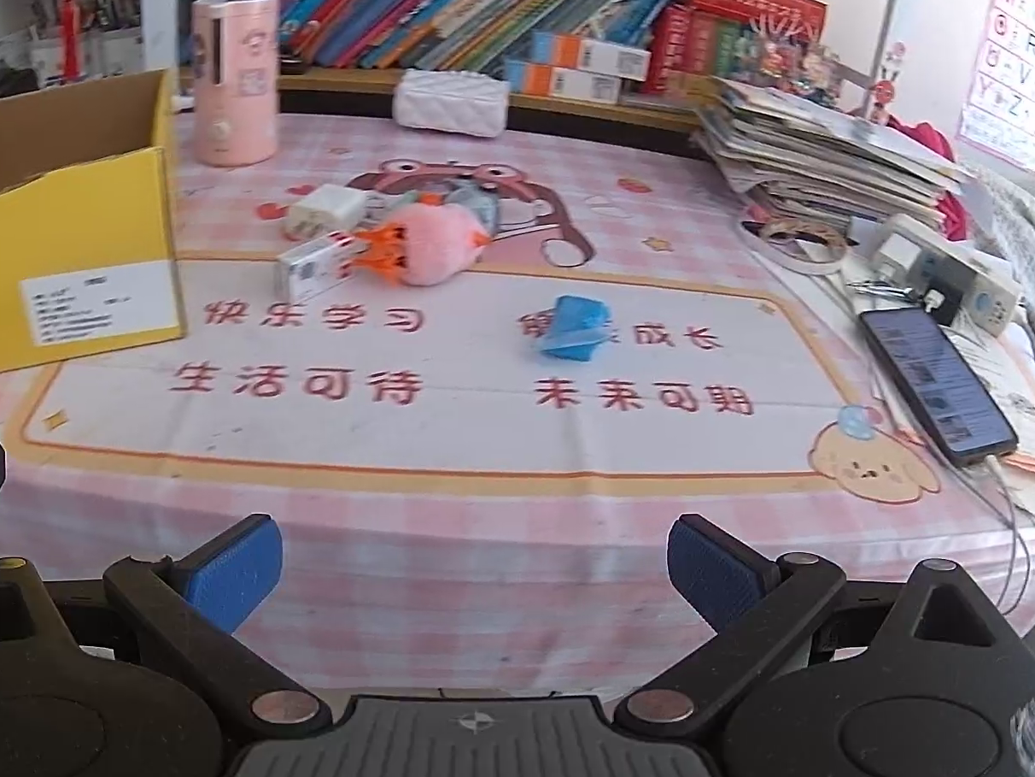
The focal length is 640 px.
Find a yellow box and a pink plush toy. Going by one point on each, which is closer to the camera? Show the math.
Yellow box: pixel (3, 235), depth ~ 25.9 cm
Pink plush toy: pixel (430, 239), depth ~ 39.7 cm
Depths: 25.9 < 39.7
Closer: yellow box
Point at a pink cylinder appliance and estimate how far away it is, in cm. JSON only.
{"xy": [236, 61], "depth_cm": 49.9}
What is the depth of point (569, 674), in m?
0.32
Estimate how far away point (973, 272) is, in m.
0.46
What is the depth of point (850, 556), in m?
0.28
